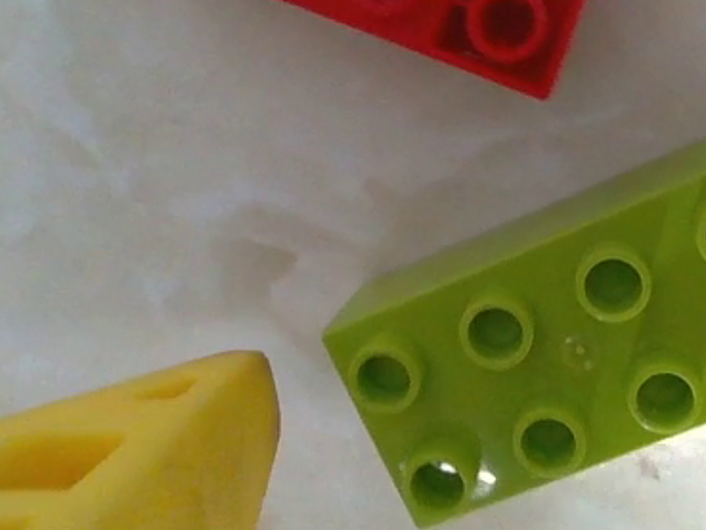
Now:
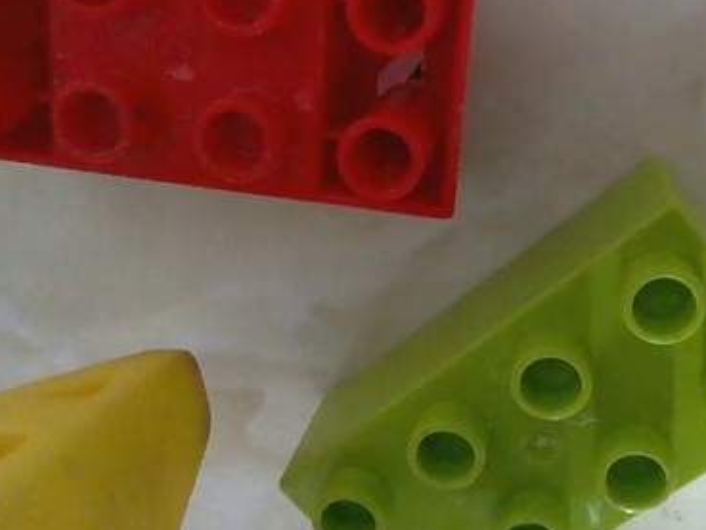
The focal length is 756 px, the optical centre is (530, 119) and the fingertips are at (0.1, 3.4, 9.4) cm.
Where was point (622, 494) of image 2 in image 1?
[649, 412]
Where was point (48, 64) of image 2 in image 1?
out of view
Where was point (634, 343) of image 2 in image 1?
[697, 265]
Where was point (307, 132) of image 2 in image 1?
out of view
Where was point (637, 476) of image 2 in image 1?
[666, 398]
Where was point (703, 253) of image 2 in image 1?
out of view
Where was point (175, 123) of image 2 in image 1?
out of view
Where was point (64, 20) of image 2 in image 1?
out of view
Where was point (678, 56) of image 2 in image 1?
out of view
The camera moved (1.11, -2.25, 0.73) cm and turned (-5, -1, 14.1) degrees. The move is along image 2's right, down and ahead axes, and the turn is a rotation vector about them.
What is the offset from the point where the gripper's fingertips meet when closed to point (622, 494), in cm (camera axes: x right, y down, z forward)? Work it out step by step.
Match in image 1: (649, 412)
Lens distortion: small
With the camera's turn undone = (649, 412) rotated by (5, 1, -14.1) degrees = (717, 302)
Parallax in y = 302 - 494 = -192 px
Pixels from centre = 302 - 119 = 183 px
Depth = (focal length * move down - pixels from centre * move ahead) / parallax = (756 * (-2.25) - 183 * 0.73) / (-192) = (-1701 - 133.59) / (-192) = -1834.59 / (-192) = 9.6 cm
Right of the camera = (x - centre x) * depth / focal length = (622 - 530) * 9.6 / 756 = 1.2 cm
Down from the camera = (y - centre y) * depth / focal length = (494 - 119) * 9.6 / 756 = 4.8 cm
From the fingertips = (right, down, depth) - fingertips = (1.2, 4.8, 9.6) - (0.1, 3.4, 9.4) = (1.1, 1.4, 0.2) cm
Would the fingertips close on that exact spot? maybe
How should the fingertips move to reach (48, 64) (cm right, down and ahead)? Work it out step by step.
Match in image 1: out of view, so can't triangulate
Depth by eye ~ 8.7 cm
Right of the camera = (x - centre x) * depth / focal length = (48 - 530) * 8.7 / 756 = -5.5 cm
Down from the camera = (y - centre y) * depth / focal length = (64 - 119) * 8.7 / 756 = -0.6 cm
From the fingertips = (right, down, depth) - fingertips = (-5.5, -0.6, 8.7) - (0.1, 3.4, 9.4) = (-5.6, -4.0, -0.7) cm
Would the fingertips close on that exact spot? no
